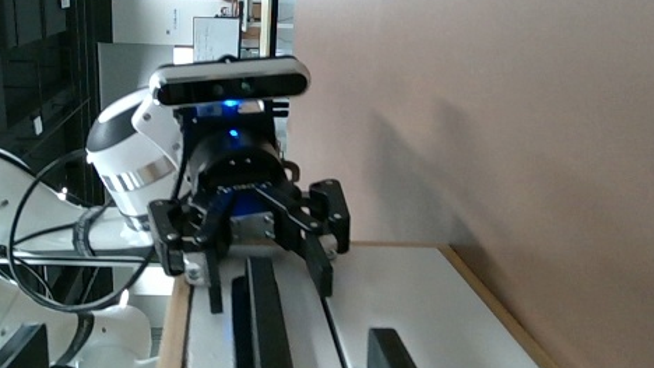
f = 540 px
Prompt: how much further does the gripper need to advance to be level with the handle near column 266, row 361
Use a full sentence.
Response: The forward offset of the handle near column 266, row 361 from the gripper's fingertips along the tool axis is 0.049 m.

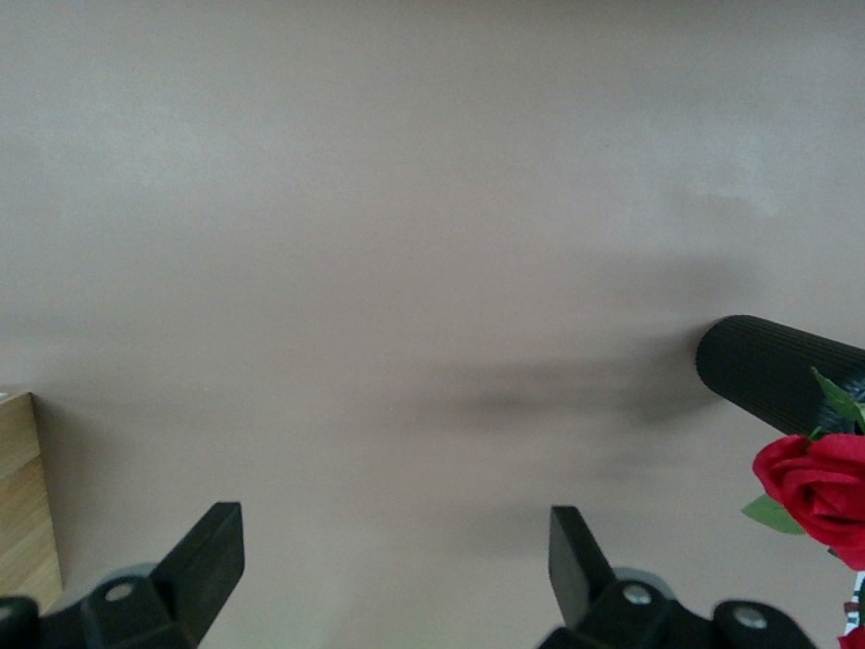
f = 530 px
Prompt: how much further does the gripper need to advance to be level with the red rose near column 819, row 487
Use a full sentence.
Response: The forward offset of the red rose near column 819, row 487 from the gripper's fingertips along the tool axis is 0.121 m.

